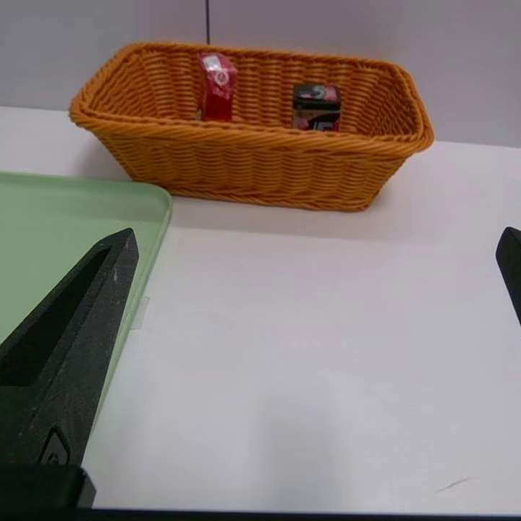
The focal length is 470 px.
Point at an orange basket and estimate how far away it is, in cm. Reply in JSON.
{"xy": [257, 161], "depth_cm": 38.9}
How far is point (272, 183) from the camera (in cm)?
41.2
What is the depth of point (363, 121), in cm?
51.0
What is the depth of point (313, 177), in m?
0.401
